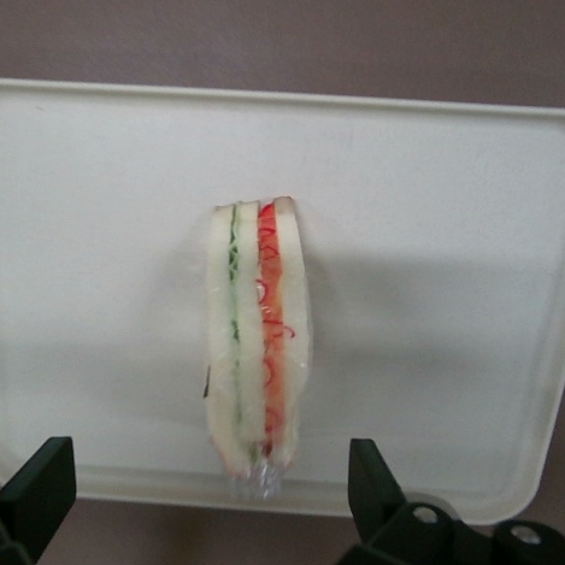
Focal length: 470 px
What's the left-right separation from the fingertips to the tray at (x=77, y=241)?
9.2 cm to the left
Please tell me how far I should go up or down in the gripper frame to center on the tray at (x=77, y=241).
6.4 cm up
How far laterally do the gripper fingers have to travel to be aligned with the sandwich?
1.6 cm to the right
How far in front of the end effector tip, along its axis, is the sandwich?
~5.5 cm
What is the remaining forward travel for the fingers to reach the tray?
~13.3 cm
